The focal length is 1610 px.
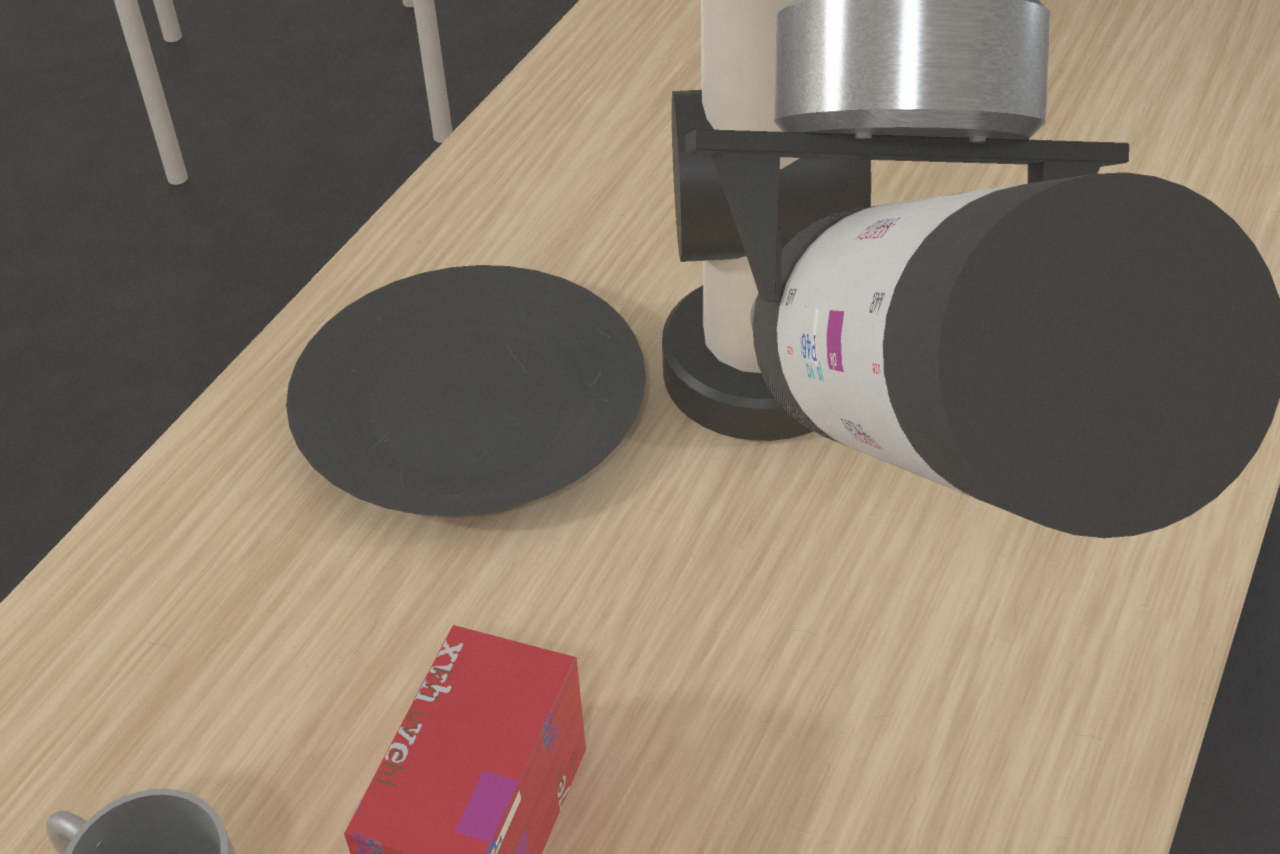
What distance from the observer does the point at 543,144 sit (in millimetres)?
1178

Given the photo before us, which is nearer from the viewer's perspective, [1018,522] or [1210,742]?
[1018,522]

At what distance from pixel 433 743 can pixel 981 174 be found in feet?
2.027

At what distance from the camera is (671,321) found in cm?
98.7

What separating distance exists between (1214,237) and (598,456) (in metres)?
0.615

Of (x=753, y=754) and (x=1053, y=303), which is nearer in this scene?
(x=1053, y=303)

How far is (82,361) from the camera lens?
6.650 ft

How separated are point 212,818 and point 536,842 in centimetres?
15.5

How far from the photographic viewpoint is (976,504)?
3.024 ft

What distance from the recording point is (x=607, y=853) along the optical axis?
77.5 cm

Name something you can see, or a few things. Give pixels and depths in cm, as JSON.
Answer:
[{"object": "plate", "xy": [466, 390], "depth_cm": 99.5}]

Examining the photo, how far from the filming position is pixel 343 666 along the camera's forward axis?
85.7cm

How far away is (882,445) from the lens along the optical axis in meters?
0.406

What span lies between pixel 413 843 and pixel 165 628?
0.839ft

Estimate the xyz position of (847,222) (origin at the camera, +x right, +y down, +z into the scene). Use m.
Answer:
(0.060, -0.059, 0.463)

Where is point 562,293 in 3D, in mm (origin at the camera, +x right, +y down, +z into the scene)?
(-50, -86, 1034)

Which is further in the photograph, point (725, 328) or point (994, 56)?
point (725, 328)

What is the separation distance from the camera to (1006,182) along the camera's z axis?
1.129m
